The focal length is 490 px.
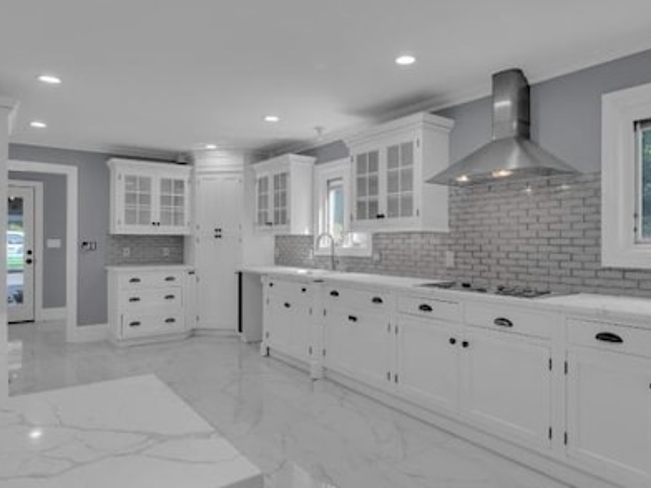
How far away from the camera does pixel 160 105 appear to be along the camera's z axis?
445 cm

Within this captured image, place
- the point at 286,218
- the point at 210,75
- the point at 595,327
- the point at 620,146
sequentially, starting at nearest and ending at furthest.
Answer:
the point at 595,327, the point at 620,146, the point at 210,75, the point at 286,218

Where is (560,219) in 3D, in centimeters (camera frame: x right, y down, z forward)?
(160, -16, 330)

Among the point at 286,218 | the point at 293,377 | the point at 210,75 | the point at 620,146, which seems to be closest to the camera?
the point at 620,146

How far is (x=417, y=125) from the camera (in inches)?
158

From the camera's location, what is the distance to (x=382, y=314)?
386cm

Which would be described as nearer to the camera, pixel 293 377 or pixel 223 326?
pixel 293 377

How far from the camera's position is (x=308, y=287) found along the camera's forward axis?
4.77 metres

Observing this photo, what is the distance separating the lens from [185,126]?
525 cm

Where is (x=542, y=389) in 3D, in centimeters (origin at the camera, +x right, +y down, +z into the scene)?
(121, 81, 272)

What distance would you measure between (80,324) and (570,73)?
6044 mm

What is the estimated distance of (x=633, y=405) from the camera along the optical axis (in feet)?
7.66

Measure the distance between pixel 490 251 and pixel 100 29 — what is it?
3.01 meters

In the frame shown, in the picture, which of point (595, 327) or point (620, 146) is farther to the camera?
point (620, 146)

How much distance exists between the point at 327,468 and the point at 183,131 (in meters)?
4.00

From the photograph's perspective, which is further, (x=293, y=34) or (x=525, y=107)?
(x=525, y=107)

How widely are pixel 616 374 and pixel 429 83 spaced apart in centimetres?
243

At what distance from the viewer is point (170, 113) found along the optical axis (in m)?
4.72

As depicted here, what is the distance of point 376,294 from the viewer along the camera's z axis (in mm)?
3942

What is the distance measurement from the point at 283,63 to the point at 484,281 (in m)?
2.20

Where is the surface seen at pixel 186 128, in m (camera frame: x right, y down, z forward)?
(-1.47, -1.23, 5.33)

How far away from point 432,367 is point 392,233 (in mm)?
1624

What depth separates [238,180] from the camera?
21.5 feet
